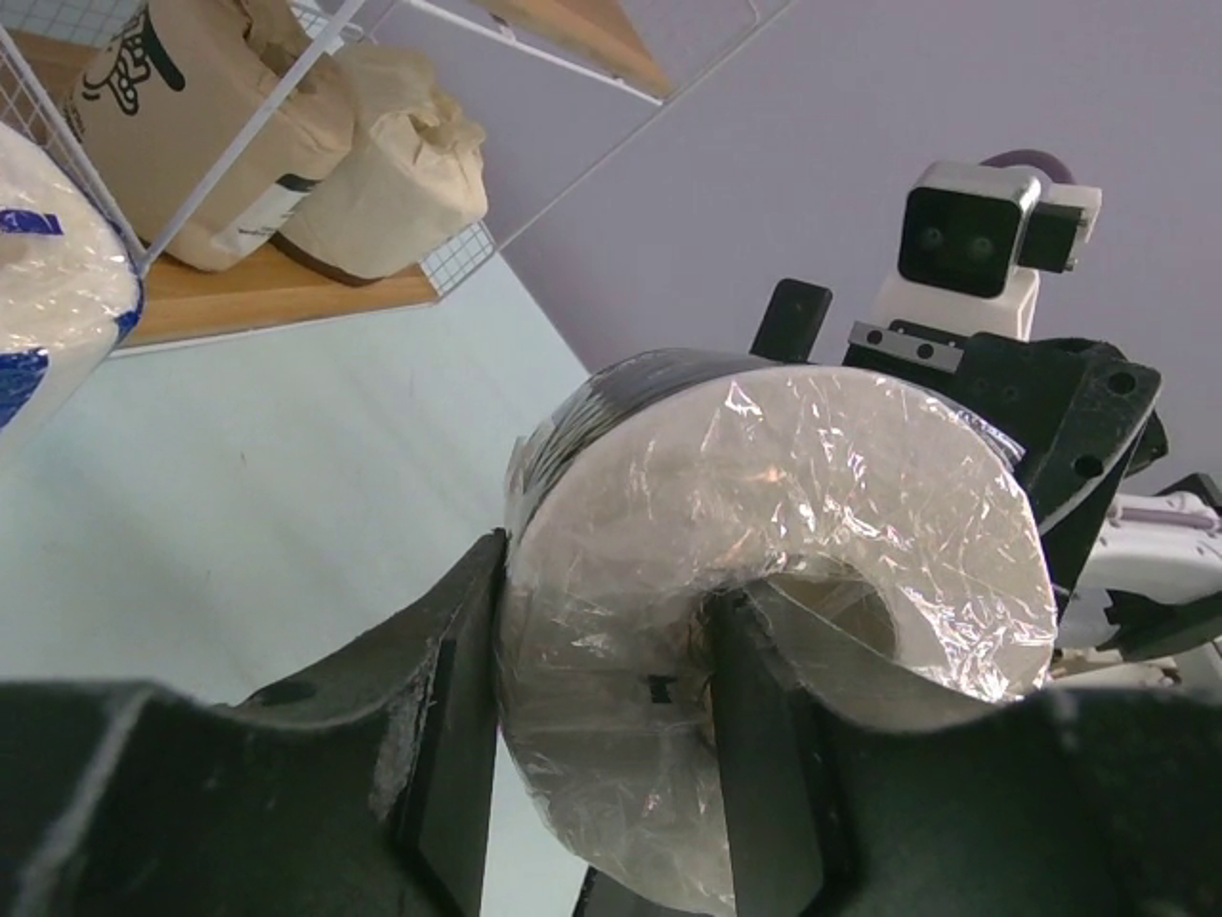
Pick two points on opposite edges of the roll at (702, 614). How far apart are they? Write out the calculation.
Actual span ≈ 9.4 cm
Edges: (512, 754), (970, 417)
Span in the image = √((970 − 512)² + (754 − 417)²) = 569 px
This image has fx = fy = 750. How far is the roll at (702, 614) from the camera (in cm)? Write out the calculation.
Depth = focal length × actual span / span in the image = 750 × 9.4 / 569 = 12.4 cm
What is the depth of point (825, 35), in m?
0.662
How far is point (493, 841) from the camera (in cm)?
41.9
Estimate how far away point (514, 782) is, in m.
0.452
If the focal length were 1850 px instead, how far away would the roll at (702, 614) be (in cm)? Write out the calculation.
Depth = focal length × actual span / span in the image = 1850 × 9.4 / 569 = 30.6 cm
